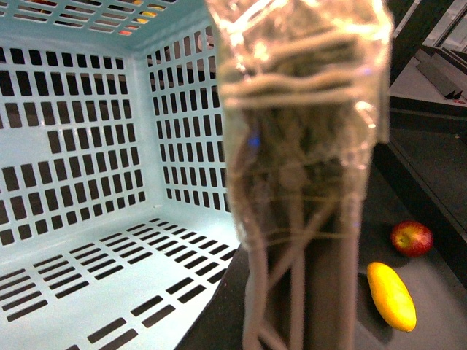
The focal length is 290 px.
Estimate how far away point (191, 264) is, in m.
0.274
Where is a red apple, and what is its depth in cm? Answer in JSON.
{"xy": [410, 238], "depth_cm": 64.6}
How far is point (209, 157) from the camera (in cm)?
31.7
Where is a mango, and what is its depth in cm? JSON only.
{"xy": [392, 295], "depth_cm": 49.7}
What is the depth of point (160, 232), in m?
0.327
